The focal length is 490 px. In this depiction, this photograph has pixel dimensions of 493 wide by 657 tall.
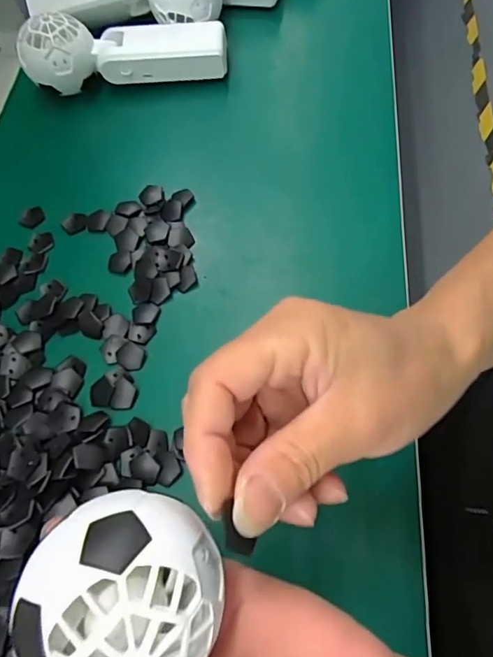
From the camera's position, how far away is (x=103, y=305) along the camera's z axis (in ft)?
1.147

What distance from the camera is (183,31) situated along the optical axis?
0.407m

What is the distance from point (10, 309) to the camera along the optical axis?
1.187 feet

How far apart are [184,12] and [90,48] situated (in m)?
0.086

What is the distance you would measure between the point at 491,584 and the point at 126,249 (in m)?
0.337

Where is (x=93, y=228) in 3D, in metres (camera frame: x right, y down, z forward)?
(-0.115, -0.077, 0.379)

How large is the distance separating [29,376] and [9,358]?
0.064ft

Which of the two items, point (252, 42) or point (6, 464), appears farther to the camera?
point (252, 42)

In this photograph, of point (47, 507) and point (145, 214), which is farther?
point (145, 214)

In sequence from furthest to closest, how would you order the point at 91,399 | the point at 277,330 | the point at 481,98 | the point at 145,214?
the point at 481,98, the point at 145,214, the point at 91,399, the point at 277,330

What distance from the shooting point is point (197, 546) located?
163 millimetres

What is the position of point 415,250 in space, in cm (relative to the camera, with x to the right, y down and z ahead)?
(83.2, -38.8, 234.2)

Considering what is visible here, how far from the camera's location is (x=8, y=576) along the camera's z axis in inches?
10.95

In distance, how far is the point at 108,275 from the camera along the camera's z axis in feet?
1.181

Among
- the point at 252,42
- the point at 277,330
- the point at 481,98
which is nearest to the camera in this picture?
the point at 277,330

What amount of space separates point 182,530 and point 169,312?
196 millimetres

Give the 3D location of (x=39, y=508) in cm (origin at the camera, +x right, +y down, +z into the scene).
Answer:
(-11.3, 9.8, 28.9)

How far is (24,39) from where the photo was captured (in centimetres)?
39.7

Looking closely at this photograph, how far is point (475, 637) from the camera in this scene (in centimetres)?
30.6

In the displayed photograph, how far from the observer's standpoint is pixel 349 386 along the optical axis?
17.2 cm

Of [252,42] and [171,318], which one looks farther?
[252,42]

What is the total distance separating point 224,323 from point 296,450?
0.179m

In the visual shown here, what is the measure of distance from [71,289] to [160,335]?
0.078m
